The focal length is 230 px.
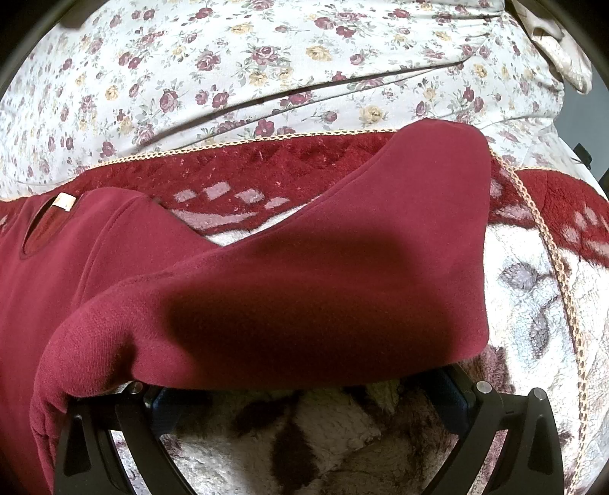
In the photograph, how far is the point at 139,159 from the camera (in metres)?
0.212

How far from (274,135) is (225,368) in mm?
233

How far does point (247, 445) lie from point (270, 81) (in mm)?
289

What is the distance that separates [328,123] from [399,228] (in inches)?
6.41

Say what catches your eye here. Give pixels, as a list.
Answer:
- neck label [63,201]

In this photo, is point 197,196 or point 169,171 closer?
point 197,196

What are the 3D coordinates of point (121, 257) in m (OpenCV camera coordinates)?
(-0.117, -0.008, 0.115)

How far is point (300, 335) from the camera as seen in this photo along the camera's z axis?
80mm

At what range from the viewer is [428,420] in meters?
0.078

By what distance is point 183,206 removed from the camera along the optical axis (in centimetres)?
16.7

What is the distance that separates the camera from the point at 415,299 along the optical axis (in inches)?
3.73

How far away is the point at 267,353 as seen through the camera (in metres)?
0.078

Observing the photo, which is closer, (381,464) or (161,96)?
(381,464)

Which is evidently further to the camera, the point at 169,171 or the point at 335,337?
the point at 169,171

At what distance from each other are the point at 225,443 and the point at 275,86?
0.286 m

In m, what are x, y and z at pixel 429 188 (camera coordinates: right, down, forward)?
(0.087, -0.057, 0.141)

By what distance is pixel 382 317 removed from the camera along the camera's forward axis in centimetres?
8.6

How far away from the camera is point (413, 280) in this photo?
0.103 metres
